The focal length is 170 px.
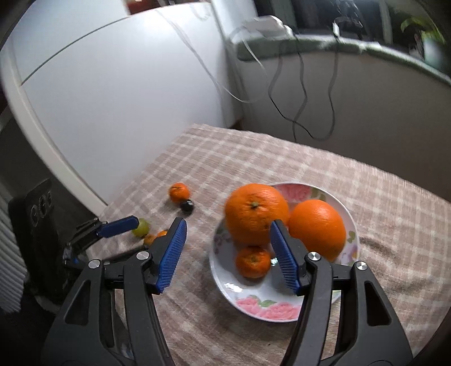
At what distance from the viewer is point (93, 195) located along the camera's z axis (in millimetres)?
340

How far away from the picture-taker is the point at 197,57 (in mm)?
450

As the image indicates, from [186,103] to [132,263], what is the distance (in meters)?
0.509

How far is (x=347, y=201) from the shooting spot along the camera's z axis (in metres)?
0.214

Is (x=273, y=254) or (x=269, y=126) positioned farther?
(x=269, y=126)

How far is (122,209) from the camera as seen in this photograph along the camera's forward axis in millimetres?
337

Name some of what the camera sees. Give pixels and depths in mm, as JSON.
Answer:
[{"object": "small mandarin", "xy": [253, 262], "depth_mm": 167}, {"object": "flowered plate", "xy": [271, 309], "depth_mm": 135}]

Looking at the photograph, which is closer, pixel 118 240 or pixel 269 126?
pixel 118 240

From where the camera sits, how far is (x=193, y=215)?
281 mm

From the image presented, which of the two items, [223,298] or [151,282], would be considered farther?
[223,298]

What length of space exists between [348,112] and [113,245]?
70.2cm

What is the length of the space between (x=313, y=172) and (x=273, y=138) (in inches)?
4.89

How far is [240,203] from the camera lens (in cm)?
17.9

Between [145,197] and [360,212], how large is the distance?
39.7 cm

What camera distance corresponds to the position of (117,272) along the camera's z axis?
0.063 meters

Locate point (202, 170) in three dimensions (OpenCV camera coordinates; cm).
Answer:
(-4.9, -1.6, 35.1)

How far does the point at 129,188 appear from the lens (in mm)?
380

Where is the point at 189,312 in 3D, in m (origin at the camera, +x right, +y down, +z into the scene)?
(-0.046, 0.170, 0.168)
